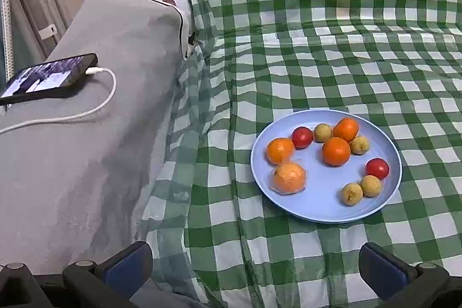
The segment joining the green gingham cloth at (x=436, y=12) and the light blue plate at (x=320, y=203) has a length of 64.2 centimetres.
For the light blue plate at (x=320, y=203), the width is 19.6 centimetres.
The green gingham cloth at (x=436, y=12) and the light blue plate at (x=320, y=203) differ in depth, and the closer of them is the light blue plate.
